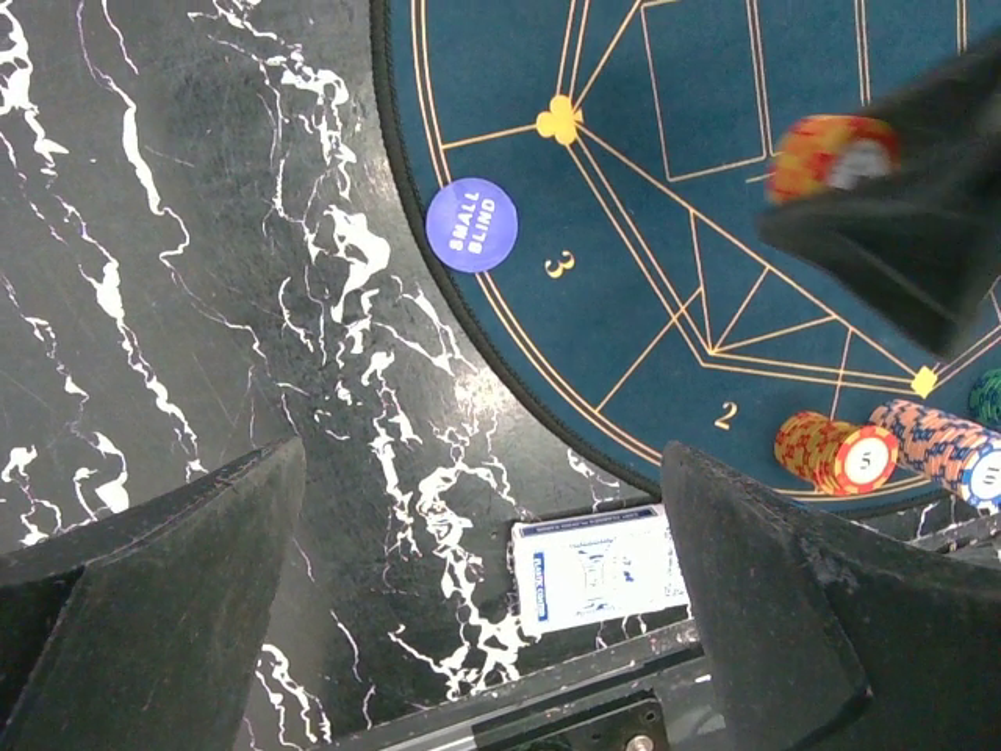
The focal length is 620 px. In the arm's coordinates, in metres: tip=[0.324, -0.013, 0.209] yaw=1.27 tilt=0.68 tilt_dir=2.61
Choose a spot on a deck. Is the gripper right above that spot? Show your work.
Deck: pixel (595, 568)
Where the gripper would land: (418, 339)
Error right in the picture ~ 0.102 m
Error up in the picture ~ -0.138 m
Picture right, in the arm's axes = (cos(yaw), sin(yaw)) = (cos(1.27), sin(1.27)) = (0.296, 0.955)
Picture up, in the arm's axes = (-sin(yaw), cos(yaw)) = (-0.955, 0.296)
Move = error right * picture right + error up * picture up = 0.102 * (0.296, 0.955) + (-0.138) * (-0.955, 0.296) = (0.162, 0.057) m
Target = tip + move = (0.324, -0.013) + (0.162, 0.057) = (0.486, 0.044) m
Length of the move = sqrt(0.162**2 + 0.057**2) = 0.172 m
Lined up (within 0.02 m)? 0.172 >= 0.02, so no
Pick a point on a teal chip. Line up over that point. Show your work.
Teal chip: pixel (989, 396)
Where the gripper would land: (418, 339)
Error right in the picture ~ 0.369 m
Error up in the picture ~ -0.042 m
Picture right, in the arm's axes = (cos(yaw), sin(yaw)) = (cos(1.27), sin(1.27)) = (0.296, 0.955)
Picture up, in the arm's axes = (-sin(yaw), cos(yaw)) = (-0.955, 0.296)
Move = error right * picture right + error up * picture up = 0.369 * (0.296, 0.955) + (-0.042) * (-0.955, 0.296) = (0.149, 0.340) m
Target = tip + move = (0.324, -0.013) + (0.149, 0.340) = (0.473, 0.327) m
Length of the move = sqrt(0.149**2 + 0.340**2) = 0.371 m
Lined up to begin with (within 0.02 m)? 0.371 >= 0.02, so no
